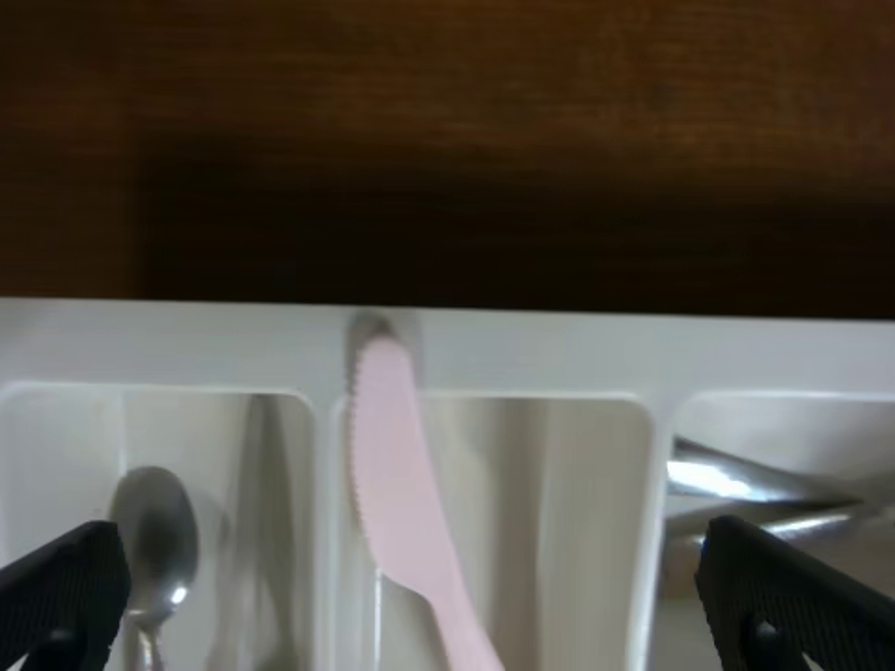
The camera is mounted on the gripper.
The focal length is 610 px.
> If the image were flipped top-to-bottom, would the handle seen at (467, 643) lie to the left or right of the spoon seen at (151, 515)?
right
> If a robot misplaced the handle seen at (467, 643) onto the spoon seen at (151, 515)'s location, which direction in the image fixes it, left or right?
right
